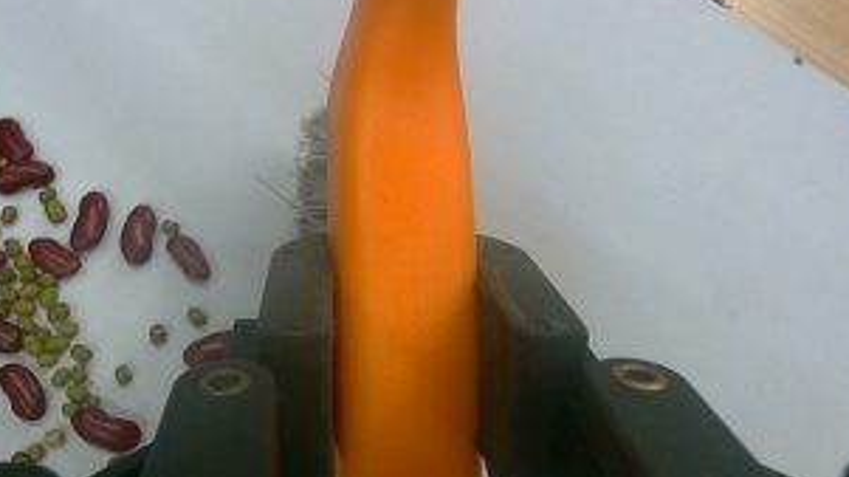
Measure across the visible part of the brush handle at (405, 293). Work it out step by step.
Real span ≈ 1.8 cm
Edges: (337, 293), (475, 293)
Apparent span = 475 - 337 = 138 px
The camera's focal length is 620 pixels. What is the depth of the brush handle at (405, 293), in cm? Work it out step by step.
Depth = focal length · real span / apparent span = 620 · 1.8 / 138 = 8.1 cm
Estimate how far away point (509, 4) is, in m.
0.218
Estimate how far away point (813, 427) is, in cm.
19.2
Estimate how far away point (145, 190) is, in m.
0.174
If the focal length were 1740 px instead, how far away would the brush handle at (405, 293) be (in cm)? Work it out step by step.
Depth = focal length · real span / apparent span = 1740 · 1.8 / 138 = 22.7 cm
